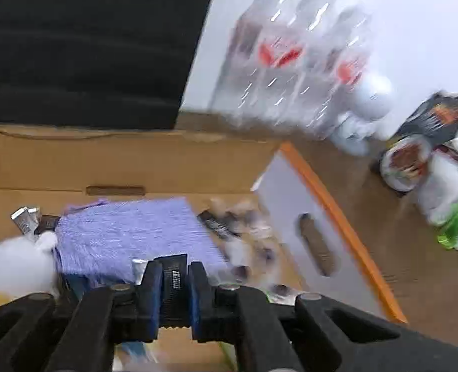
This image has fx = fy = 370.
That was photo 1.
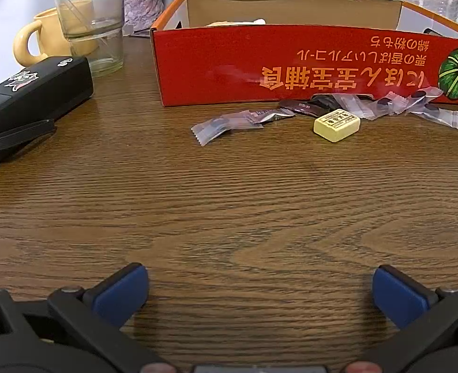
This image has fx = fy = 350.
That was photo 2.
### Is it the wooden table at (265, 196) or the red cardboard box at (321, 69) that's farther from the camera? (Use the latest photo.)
red cardboard box

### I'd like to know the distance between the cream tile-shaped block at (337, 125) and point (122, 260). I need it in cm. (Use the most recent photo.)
17.2

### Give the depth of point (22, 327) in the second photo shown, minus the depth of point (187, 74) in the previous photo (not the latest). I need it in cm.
-30.9

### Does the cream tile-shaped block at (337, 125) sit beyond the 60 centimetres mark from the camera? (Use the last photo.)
No

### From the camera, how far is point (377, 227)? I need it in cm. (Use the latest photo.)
17.8

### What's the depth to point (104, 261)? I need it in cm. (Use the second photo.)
17.0

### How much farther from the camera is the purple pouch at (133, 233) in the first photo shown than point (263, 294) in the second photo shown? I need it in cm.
14.8

